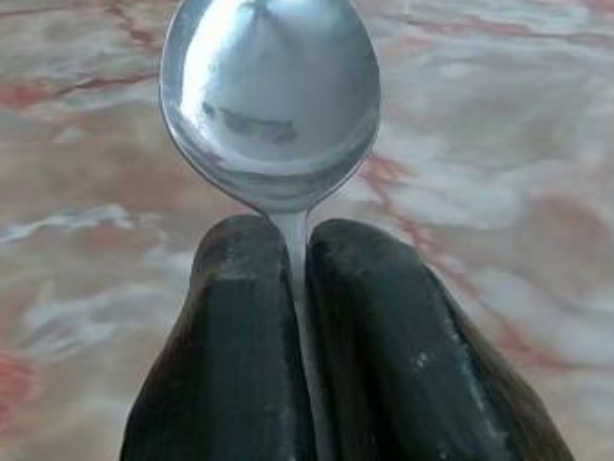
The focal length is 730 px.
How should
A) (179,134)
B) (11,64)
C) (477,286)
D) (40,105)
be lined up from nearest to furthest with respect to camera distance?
(179,134) < (477,286) < (40,105) < (11,64)

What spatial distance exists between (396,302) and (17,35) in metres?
0.57

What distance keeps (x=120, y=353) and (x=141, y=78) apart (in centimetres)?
26.4

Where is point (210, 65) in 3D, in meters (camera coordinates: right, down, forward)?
(-0.017, -0.029, 0.124)

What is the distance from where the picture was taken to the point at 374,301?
3.03 inches

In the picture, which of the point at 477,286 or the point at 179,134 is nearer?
the point at 179,134

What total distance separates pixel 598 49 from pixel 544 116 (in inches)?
4.41

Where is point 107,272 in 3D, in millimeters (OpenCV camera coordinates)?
(-76, 16, 272)

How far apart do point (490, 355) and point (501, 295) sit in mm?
188

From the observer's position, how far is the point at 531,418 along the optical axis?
68 mm

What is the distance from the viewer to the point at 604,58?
1.440 feet

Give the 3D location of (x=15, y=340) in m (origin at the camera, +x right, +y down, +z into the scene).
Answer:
(-0.099, 0.038, 0.239)

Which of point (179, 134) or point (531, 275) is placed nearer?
point (179, 134)

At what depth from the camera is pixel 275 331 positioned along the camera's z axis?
0.234ft

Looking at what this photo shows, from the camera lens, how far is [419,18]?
526mm

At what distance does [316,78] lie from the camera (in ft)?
0.41

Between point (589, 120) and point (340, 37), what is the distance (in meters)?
0.27

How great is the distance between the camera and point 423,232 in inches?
11.31

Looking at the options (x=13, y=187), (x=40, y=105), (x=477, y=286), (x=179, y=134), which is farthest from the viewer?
(x=40, y=105)

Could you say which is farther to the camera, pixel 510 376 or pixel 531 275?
pixel 531 275

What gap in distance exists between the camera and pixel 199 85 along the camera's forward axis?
4.86 inches

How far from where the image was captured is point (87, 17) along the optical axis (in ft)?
1.94

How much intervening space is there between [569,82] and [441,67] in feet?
0.23
